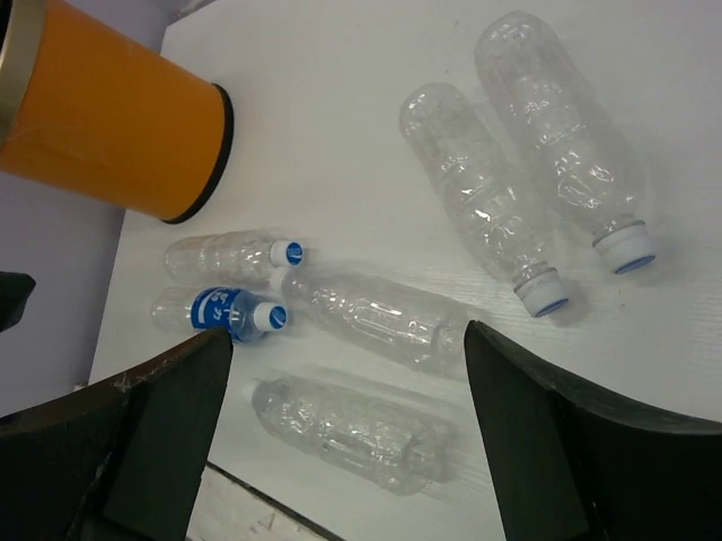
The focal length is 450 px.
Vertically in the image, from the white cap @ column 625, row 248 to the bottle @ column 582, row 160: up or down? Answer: up
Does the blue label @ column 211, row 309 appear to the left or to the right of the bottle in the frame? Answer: left
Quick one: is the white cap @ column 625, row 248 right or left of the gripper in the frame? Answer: right
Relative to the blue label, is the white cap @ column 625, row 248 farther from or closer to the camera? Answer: closer
